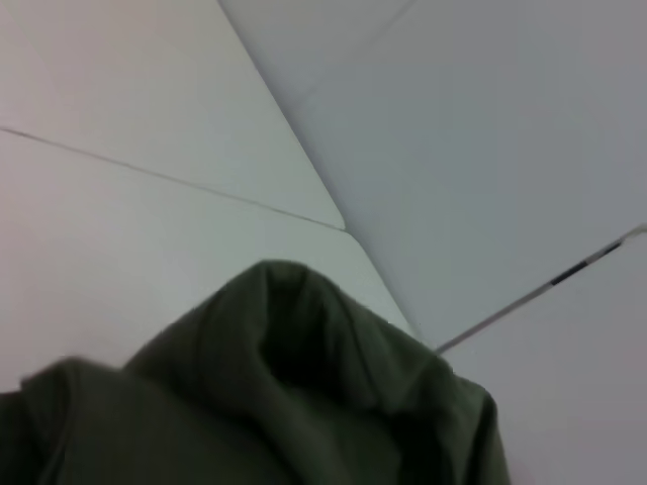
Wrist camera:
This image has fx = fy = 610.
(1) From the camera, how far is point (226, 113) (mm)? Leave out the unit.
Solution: 636
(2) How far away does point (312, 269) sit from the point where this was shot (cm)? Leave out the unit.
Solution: 57.3
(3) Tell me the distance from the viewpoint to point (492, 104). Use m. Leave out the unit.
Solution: 0.671
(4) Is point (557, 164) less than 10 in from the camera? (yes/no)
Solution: no
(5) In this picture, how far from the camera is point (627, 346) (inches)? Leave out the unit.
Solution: 23.7
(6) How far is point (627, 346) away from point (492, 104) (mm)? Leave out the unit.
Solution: 282
